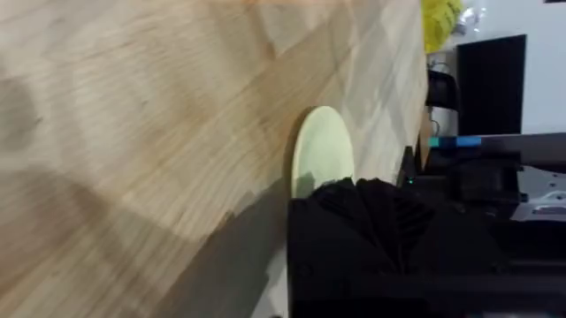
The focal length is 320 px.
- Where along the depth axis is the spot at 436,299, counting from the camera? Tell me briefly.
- Its depth is about 10.4 centimetres.
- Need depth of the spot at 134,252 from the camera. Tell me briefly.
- Its depth is about 11.3 centimetres.
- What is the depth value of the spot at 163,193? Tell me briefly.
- The spot at 163,193 sits about 12.3 centimetres away.
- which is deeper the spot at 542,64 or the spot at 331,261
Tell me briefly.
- The spot at 542,64, it's more distant.
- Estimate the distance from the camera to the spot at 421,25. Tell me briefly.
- It's roughly 78.4 centimetres from the lens.
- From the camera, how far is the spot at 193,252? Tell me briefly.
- Approximately 13.6 centimetres.
